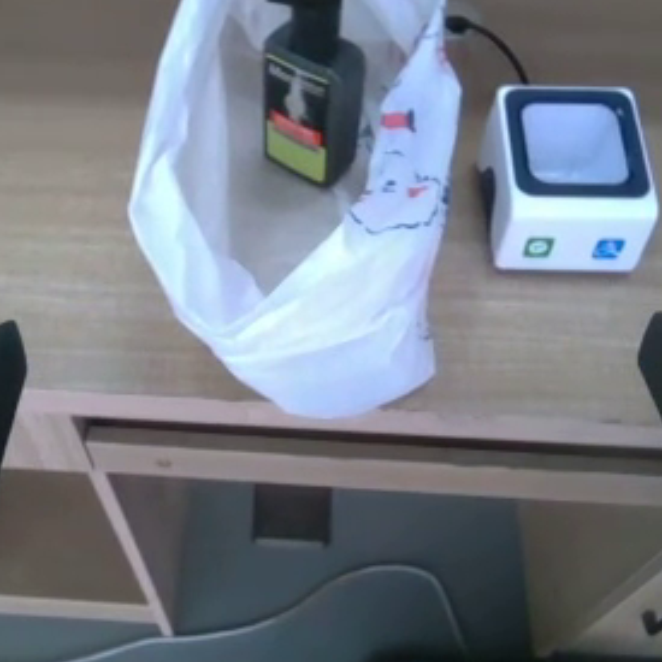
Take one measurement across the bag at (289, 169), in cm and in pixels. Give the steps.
Actual span ≈ 17.4 cm
Edge pixels: (140, 155), (446, 184)
Span in the image = √((446 − 140)² + (184 − 155)²) = 307 px
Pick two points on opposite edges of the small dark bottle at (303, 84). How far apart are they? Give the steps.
Actual span ≈ 6.4 cm
Edge pixels: (266, 84), (362, 84)
Span in the image = 362 − 266 = 96 px
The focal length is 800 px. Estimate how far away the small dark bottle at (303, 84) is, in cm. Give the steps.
Depth = focal length × actual span / span in the image = 800 × 6.4 / 96 = 53.3 cm
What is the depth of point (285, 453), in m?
0.56
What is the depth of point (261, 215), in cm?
56.0
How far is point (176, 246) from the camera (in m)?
0.39
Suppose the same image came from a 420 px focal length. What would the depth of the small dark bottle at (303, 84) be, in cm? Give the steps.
Depth = focal length × actual span / span in the image = 420 × 6.4 / 96 = 28.0 cm
